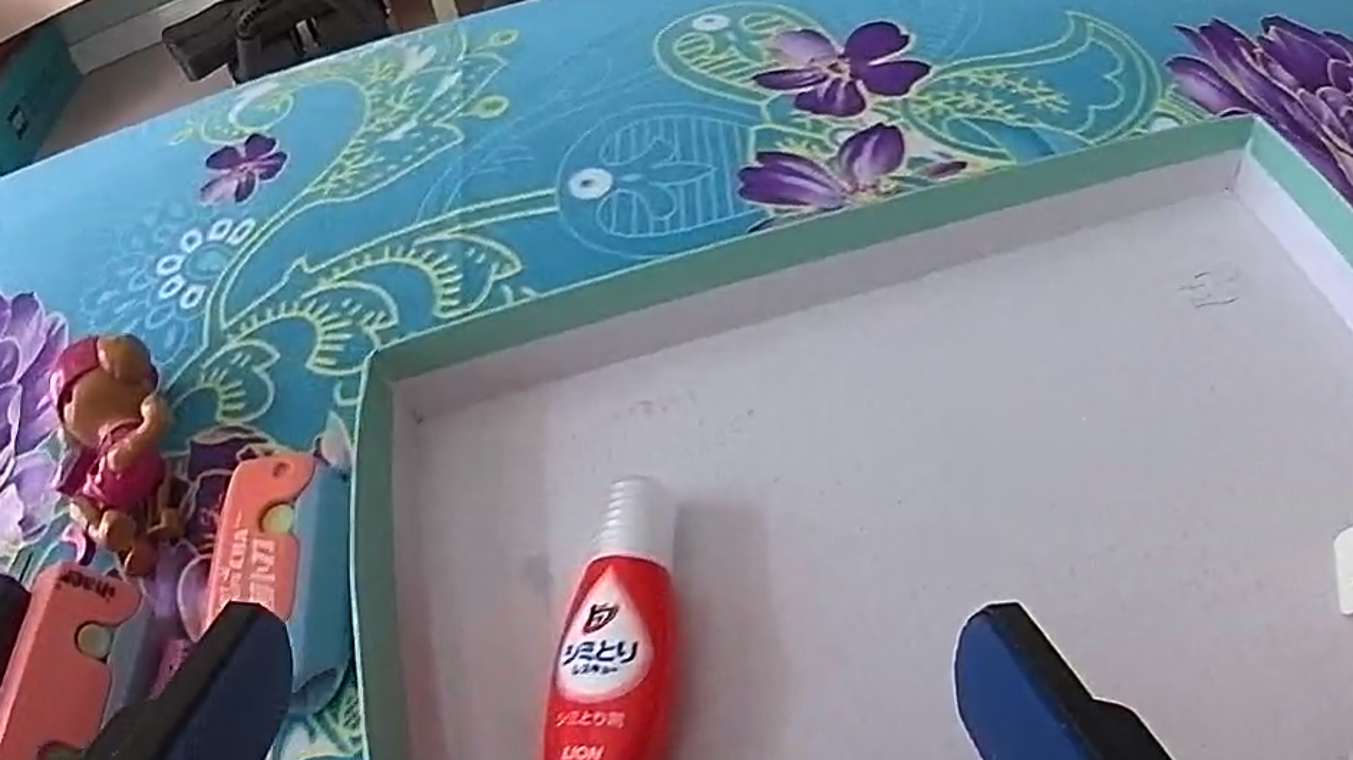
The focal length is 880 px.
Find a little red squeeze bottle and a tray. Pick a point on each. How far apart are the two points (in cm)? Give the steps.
Little red squeeze bottle: pixel (601, 727), depth ≈ 16.5 cm
Tray: pixel (1111, 390), depth ≈ 21.0 cm
Difference in the image plane ≈ 15.0 cm
Depth difference = 21.0 - 16.5 = 4.5 cm
Distance = √(difference in the image plane² + depth difference²) = √(15.0² + 4.5²) = 15.7 cm
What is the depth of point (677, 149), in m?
0.300
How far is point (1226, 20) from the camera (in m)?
0.297
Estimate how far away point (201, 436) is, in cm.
26.6
